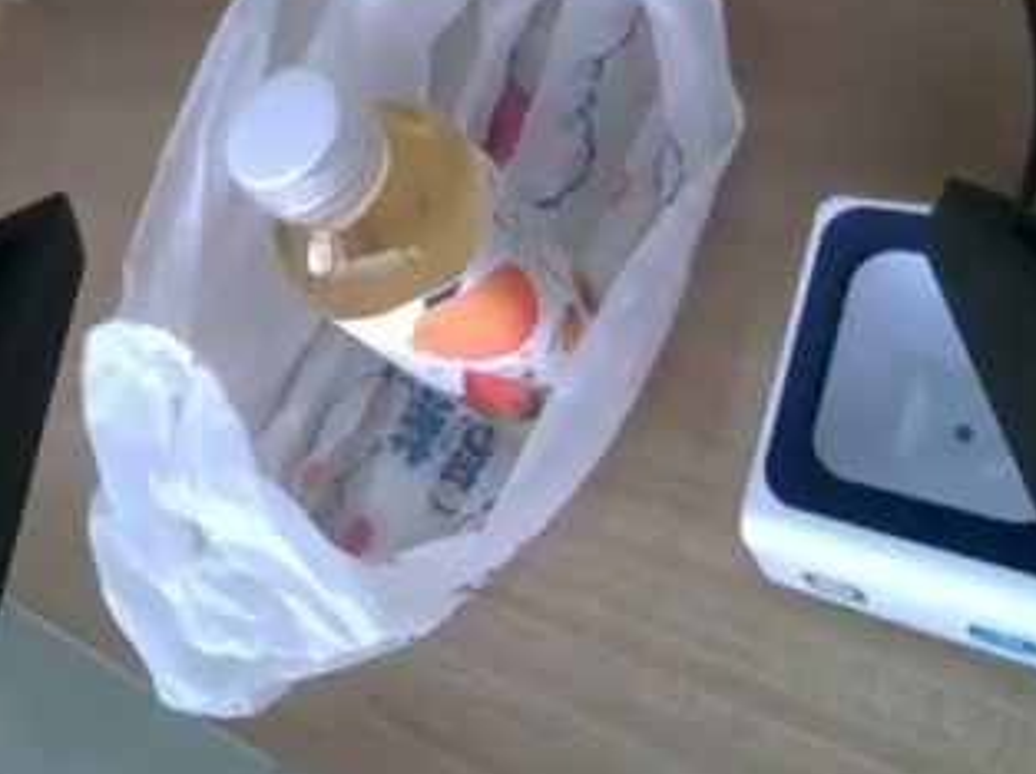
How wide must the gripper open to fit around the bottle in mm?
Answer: Approx. 64 millimetres.
